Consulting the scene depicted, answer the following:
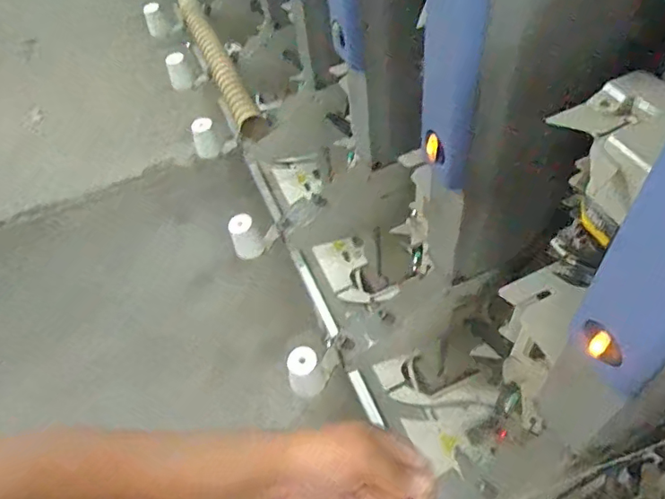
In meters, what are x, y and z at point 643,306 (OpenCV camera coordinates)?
(0.272, 0.049, 0.443)

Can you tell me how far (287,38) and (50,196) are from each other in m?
1.064

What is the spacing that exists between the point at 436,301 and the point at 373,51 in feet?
1.493

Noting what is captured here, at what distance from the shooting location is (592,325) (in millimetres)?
507

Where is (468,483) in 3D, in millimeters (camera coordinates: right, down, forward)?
(211, 359, 813)

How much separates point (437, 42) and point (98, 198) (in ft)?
6.111

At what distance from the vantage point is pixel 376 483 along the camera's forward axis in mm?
356

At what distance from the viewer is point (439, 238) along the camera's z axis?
89.5 centimetres

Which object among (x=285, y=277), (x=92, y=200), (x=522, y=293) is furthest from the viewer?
(x=92, y=200)

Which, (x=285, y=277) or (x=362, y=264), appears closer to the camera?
(x=362, y=264)

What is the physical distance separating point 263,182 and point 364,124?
83.6 centimetres

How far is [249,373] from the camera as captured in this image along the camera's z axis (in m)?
1.783

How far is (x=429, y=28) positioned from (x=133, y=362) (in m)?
1.604

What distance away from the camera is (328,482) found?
358 mm

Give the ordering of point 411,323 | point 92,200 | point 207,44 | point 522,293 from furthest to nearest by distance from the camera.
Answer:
point 92,200
point 207,44
point 411,323
point 522,293

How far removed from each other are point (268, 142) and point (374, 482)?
1.138 metres

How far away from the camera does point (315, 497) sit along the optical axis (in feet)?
1.197

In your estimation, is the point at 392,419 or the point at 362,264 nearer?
the point at 392,419

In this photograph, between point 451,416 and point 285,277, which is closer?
point 451,416

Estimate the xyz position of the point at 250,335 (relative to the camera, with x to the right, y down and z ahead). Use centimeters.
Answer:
(-27.4, 28.5, 177.5)

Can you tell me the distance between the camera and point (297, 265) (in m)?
1.549

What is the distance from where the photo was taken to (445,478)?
0.839 m

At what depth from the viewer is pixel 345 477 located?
14.02 inches
